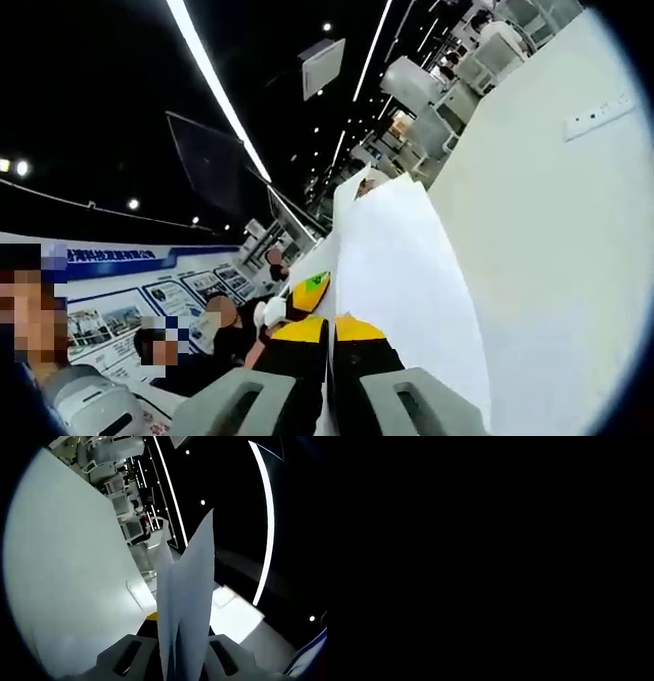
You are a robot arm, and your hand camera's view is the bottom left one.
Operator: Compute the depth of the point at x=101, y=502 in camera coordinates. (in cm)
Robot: 43.9
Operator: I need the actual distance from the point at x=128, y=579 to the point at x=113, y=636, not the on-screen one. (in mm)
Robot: 352
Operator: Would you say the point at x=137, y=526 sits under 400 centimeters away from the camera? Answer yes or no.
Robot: yes
